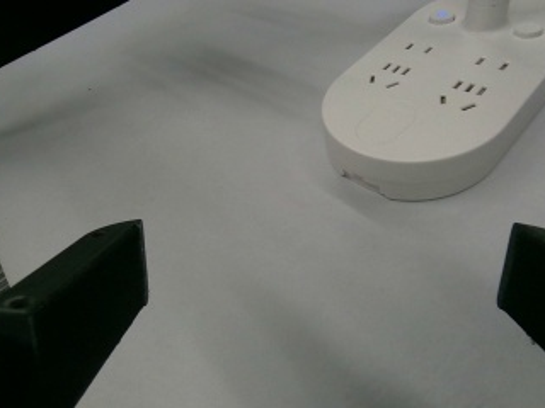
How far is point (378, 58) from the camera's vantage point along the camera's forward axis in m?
0.228

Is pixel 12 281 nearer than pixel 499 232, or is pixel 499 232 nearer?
pixel 499 232

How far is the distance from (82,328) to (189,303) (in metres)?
0.125

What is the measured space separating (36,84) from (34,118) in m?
0.082

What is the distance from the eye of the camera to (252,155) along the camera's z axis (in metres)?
0.251

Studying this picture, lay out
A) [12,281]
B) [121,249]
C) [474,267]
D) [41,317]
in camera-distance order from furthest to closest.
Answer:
[12,281], [474,267], [121,249], [41,317]

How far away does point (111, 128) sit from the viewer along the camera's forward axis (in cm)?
32.2

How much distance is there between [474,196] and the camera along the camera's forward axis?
0.608 feet

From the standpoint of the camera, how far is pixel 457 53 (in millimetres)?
211

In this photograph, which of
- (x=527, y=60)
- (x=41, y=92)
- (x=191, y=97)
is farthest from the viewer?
(x=41, y=92)

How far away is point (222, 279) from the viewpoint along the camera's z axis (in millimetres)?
196

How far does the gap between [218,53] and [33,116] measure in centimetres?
19.8

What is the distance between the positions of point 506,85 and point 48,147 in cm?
35.0

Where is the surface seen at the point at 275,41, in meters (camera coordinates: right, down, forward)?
(0.003, -0.150, 0.341)

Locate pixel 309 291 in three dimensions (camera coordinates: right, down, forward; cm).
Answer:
(1.8, 4.2, 17.9)

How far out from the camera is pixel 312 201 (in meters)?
0.212

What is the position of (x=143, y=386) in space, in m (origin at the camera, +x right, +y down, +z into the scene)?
(-0.059, 0.084, 0.172)

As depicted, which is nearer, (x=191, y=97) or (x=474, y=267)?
(x=474, y=267)

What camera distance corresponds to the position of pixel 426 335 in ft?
0.497

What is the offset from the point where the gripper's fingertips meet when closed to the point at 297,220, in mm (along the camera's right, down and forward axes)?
(2, 3, 95)

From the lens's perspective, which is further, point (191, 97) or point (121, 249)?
point (191, 97)

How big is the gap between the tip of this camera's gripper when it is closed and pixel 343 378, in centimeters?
7.8

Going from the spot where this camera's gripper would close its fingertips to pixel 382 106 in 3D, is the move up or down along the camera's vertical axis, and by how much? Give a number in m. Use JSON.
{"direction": "up", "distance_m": 0.060}

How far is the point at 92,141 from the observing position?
0.315 metres

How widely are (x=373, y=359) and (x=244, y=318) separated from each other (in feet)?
0.205

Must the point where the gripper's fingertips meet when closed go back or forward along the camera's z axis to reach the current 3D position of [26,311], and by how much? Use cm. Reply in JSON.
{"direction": "back", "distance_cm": 5.2}

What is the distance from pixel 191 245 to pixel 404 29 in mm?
196
